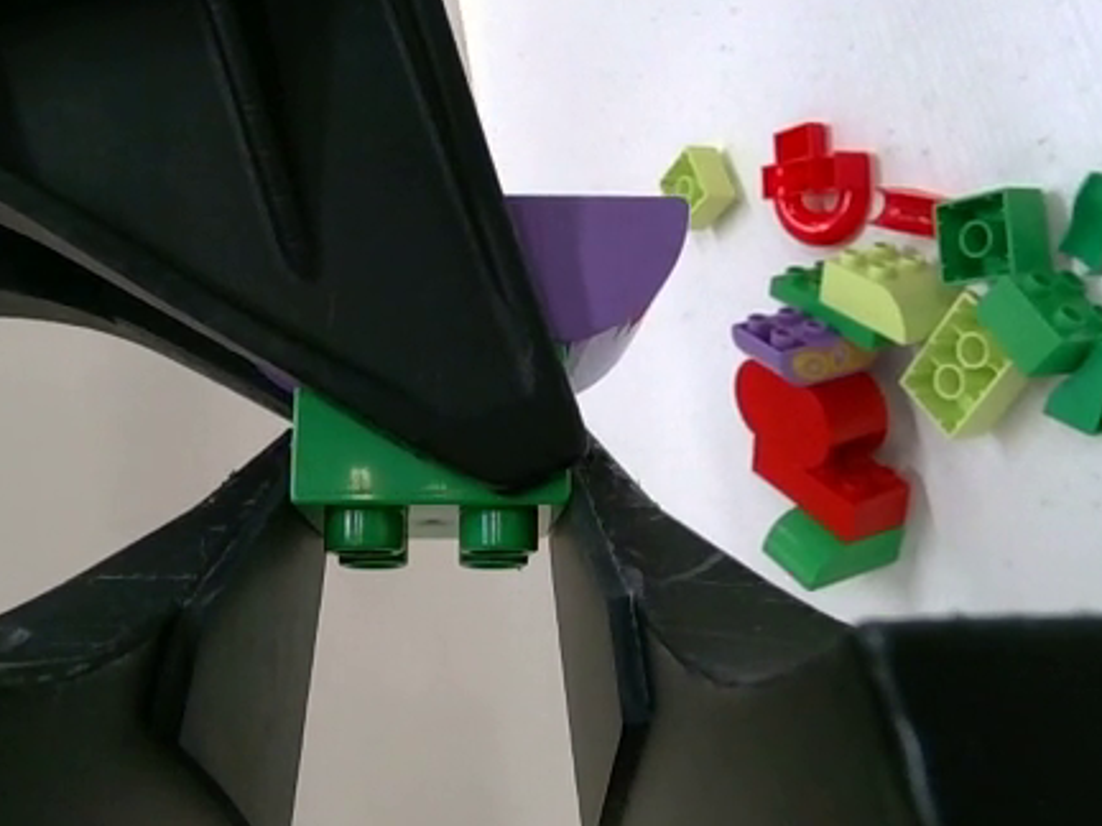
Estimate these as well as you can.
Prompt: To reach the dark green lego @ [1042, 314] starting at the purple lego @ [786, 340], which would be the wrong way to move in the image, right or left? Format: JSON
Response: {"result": "left"}

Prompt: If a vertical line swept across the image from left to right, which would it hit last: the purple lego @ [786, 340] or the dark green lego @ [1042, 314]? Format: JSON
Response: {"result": "the dark green lego"}

